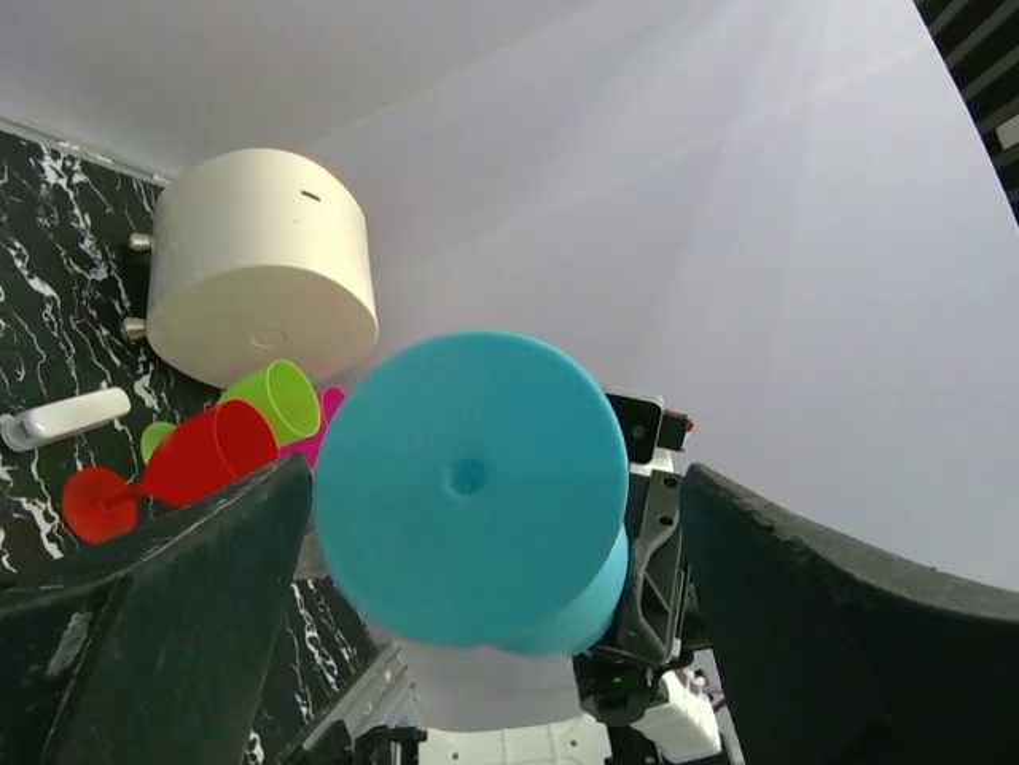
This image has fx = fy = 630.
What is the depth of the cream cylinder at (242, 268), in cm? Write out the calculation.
Real size ≈ 22.6 cm
Endpoints: (151, 274), (369, 260)
Apparent size = √((369 − 151)² + (274 − 260)²) = 218 px
Depth = focal length × real size ÷ apparent size = 630 × 22.6 ÷ 218 = 65.3 cm
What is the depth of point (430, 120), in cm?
89.5
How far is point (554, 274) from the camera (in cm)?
84.2
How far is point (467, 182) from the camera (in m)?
0.880
